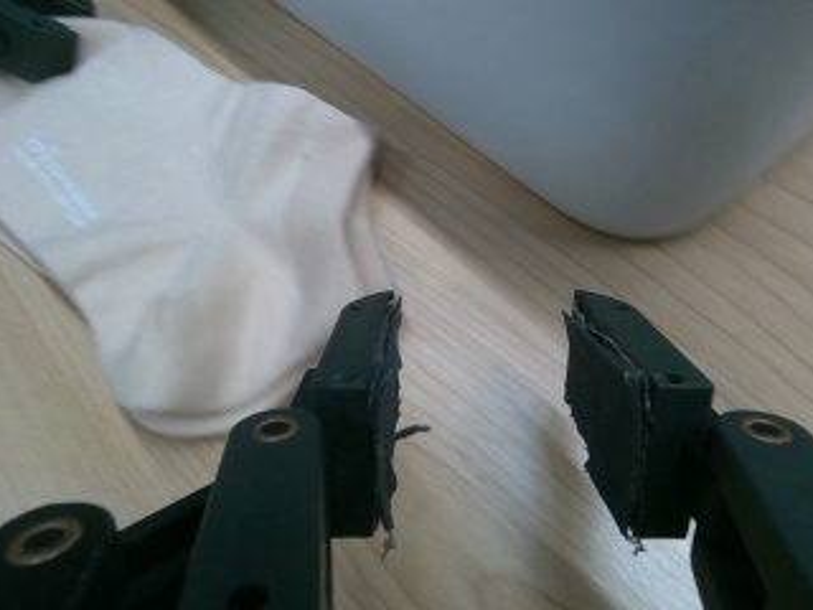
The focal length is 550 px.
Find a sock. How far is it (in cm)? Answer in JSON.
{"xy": [191, 217], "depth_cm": 15.4}
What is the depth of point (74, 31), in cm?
18.6
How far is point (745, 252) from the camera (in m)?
0.145
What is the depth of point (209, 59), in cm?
20.7
